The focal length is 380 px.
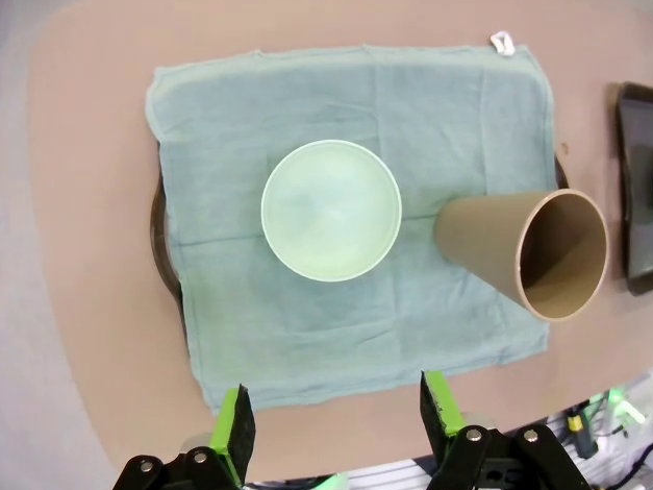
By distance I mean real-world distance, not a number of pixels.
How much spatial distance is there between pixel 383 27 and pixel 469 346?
36.8cm

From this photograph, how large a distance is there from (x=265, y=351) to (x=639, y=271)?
55.1 cm

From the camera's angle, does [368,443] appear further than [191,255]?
Yes

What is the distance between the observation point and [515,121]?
0.372 meters

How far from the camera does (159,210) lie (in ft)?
1.093

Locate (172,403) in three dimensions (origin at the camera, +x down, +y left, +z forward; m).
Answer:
(0.175, 0.170, 0.368)

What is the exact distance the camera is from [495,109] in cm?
36.8

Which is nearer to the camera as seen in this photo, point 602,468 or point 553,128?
point 553,128

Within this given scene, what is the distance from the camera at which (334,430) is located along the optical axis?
0.412 m

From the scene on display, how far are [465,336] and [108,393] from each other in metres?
0.412

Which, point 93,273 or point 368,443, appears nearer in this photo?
point 93,273

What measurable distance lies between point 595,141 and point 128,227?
1.940ft

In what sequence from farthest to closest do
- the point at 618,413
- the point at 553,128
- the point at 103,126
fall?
the point at 618,413 → the point at 553,128 → the point at 103,126

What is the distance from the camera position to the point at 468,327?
15.93 inches

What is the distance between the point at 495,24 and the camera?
37.2 centimetres

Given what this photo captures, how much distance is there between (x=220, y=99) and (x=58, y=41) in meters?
0.205

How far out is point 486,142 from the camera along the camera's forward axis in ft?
1.227

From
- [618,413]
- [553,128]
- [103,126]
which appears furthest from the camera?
[618,413]

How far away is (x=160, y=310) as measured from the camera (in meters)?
0.348

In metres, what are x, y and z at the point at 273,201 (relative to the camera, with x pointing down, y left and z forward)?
(-0.040, 0.048, 0.341)

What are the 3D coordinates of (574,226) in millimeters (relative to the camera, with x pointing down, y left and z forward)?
(-16, -196, 255)

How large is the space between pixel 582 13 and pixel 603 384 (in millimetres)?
609

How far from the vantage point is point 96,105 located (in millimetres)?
306
